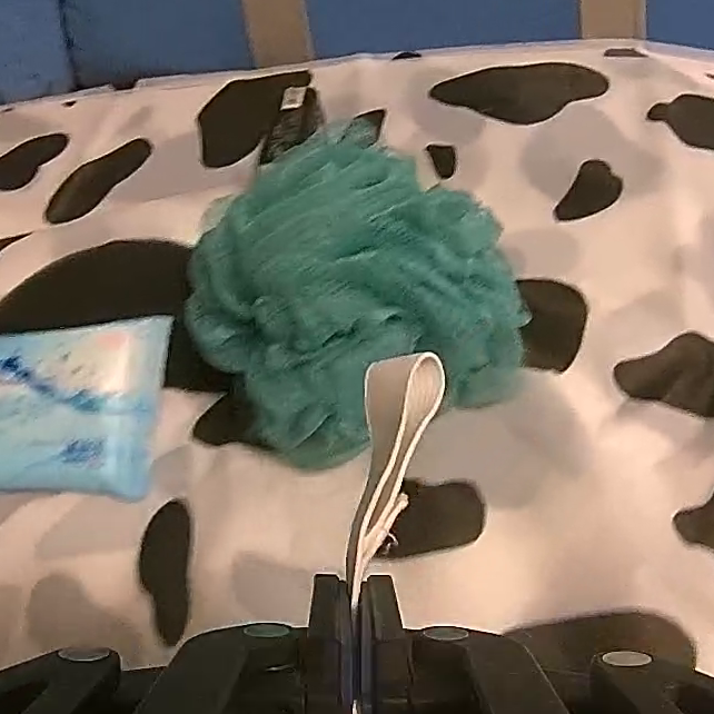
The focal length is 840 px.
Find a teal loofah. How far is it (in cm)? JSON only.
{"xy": [335, 268], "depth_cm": 27.6}
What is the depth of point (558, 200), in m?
0.41
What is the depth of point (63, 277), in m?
0.39
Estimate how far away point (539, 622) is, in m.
0.25
